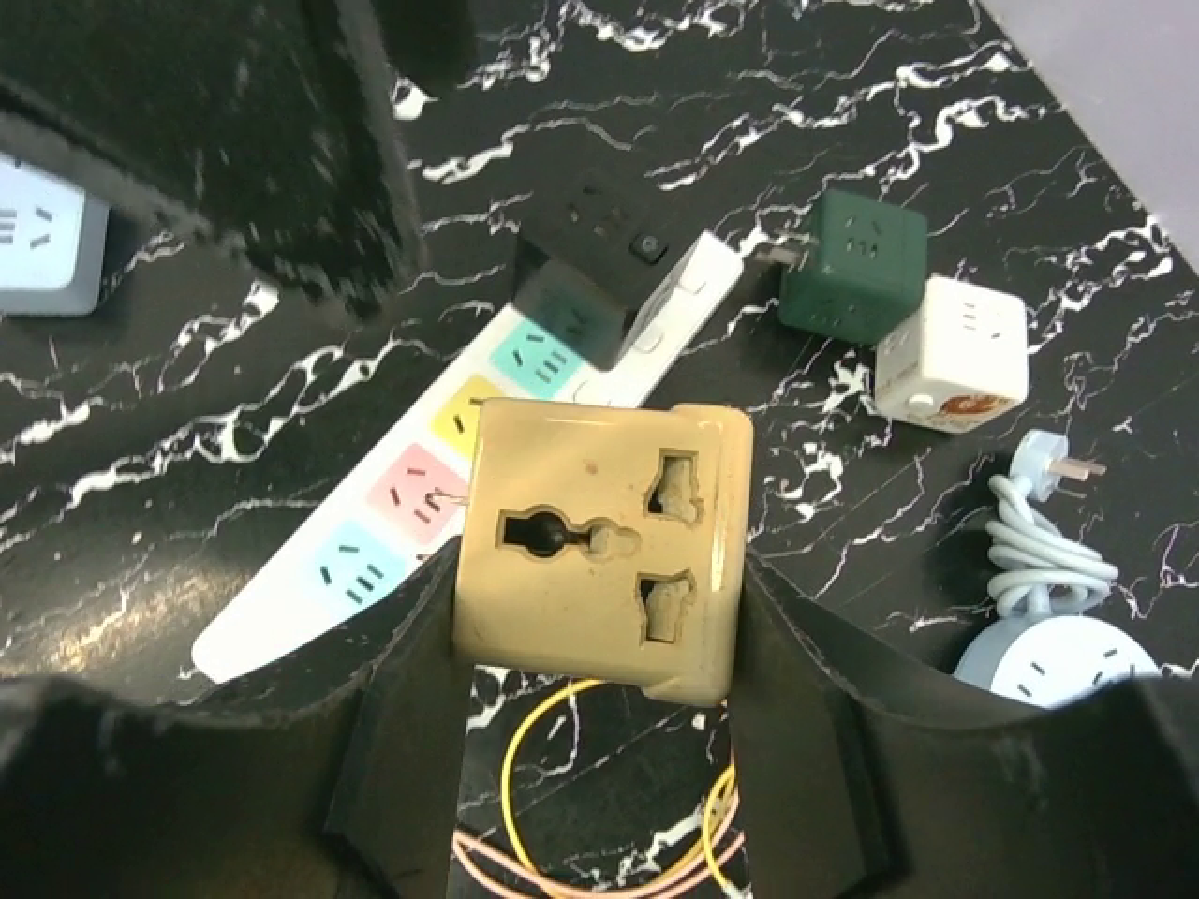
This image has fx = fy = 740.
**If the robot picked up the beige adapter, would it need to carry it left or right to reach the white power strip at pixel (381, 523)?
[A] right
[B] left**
B

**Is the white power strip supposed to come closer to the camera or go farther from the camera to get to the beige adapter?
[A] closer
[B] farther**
A

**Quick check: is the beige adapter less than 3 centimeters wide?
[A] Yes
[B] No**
B

